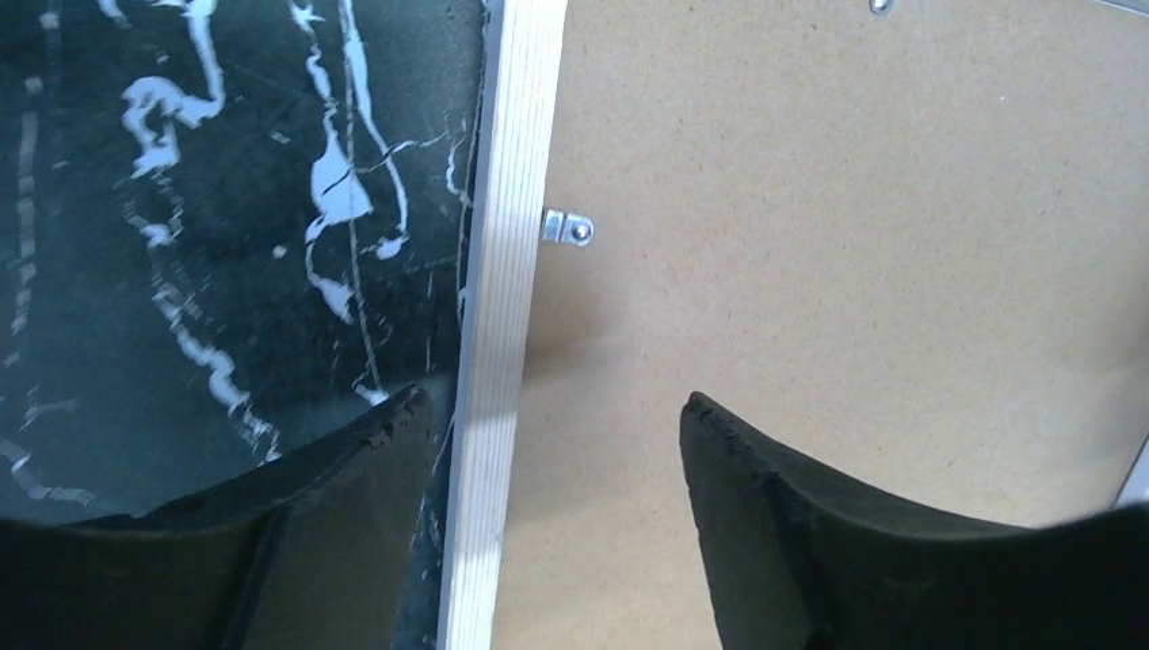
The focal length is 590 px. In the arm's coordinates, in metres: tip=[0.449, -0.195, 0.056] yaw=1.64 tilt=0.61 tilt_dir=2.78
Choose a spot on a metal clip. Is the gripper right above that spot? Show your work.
Metal clip: pixel (568, 229)
Where the gripper would land: (527, 358)
Offset right in the picture ≈ 0.012 m
Offset up in the picture ≈ 0.038 m
Picture right, in the arm's axes = (cos(yaw), sin(yaw)) = (cos(1.64), sin(1.64)) = (-0.069, 0.998)
Picture up, in the arm's axes = (-sin(yaw), cos(yaw)) = (-0.998, -0.069)
Move = offset right × picture right + offset up × picture up = 0.012 × (-0.069, 0.998) + 0.038 × (-0.998, -0.069) = (-0.039, 0.009) m
Target = tip + move = (0.449, -0.195) + (-0.039, 0.009) = (0.410, -0.186) m
Distance to move = √((-0.039)² + 0.009²) = 0.040 m
Lined up (within 0.02 m)? 0.040 ≥ 0.02, so no
